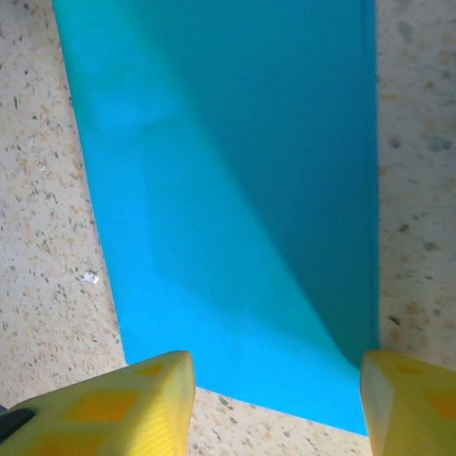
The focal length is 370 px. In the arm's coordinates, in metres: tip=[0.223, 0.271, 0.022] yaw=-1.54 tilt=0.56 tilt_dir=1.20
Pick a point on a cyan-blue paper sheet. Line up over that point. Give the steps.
Cyan-blue paper sheet: at (226, 111)
Where the gripper would land: (298, 347)
Error right in the picture ≈ -0.019 m
Error up in the picture ≈ 0.063 m
Picture right, in the arm's axes = (cos(yaw), sin(yaw)) = (cos(-1.54), sin(-1.54)) = (0.031, -1.000)
Picture up, in the arm's axes = (-sin(yaw), cos(yaw)) = (1.000, 0.031)
Move = error right × picture right + error up × picture up = -0.019 × (0.031, -1.000) + 0.063 × (1.000, 0.031) = (0.062, 0.021) m
Goal = tip + move = (0.223, 0.271) + (0.062, 0.021) = (0.285, 0.292) m
Distance to move = √(0.062² + 0.021²) = 0.065 m
Lined up before moving (within 0.02 m)? 0.065 ≥ 0.02, so no
